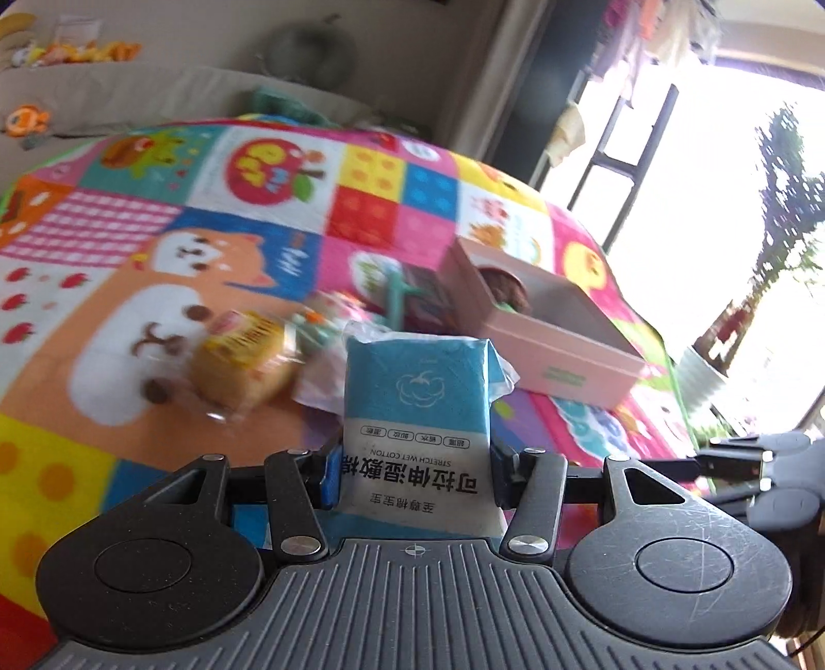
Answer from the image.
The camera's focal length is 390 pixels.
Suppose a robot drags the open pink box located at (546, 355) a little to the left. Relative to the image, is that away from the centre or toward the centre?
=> toward the centre
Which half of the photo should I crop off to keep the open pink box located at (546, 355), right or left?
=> left
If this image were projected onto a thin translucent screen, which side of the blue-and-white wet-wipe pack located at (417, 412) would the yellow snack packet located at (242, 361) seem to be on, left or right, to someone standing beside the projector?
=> left
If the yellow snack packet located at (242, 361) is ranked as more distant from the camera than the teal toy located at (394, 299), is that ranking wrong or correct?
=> wrong
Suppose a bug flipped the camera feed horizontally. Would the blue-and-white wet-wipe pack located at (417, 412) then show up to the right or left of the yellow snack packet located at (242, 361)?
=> left
